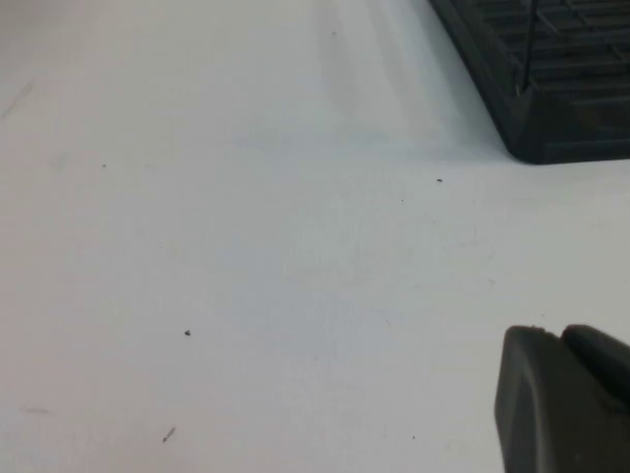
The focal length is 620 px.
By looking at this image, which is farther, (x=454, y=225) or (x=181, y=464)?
(x=454, y=225)

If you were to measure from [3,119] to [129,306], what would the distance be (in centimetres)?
26.0

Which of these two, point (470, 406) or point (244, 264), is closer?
point (470, 406)

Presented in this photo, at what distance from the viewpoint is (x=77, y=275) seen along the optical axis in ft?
1.14

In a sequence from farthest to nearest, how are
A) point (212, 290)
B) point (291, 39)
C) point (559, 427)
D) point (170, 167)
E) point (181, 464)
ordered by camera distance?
point (291, 39) → point (170, 167) → point (212, 290) → point (181, 464) → point (559, 427)

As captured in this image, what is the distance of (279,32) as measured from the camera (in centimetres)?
58.6

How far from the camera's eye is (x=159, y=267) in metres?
0.35

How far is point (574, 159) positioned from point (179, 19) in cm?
41.7

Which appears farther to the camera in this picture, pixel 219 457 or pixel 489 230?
pixel 489 230

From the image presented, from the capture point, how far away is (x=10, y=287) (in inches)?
13.56

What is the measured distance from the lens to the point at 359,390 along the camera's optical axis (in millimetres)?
274

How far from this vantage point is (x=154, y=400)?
279mm

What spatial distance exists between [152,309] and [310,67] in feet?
0.92

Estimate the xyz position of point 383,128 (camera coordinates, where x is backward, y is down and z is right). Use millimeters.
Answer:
(-440, -75, 48)

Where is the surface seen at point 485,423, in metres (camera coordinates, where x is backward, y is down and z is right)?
(-0.257, 0.076, 0.069)

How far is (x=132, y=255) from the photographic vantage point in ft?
1.17

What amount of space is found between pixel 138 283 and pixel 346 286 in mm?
113

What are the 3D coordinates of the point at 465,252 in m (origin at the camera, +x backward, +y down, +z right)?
(-0.336, 0.008, 0.080)

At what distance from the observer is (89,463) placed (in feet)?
0.84

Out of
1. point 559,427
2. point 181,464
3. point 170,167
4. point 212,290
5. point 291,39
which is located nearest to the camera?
point 559,427

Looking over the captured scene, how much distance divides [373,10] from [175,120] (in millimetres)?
247

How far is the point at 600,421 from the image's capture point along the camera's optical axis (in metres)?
0.08

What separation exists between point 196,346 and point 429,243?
136 millimetres
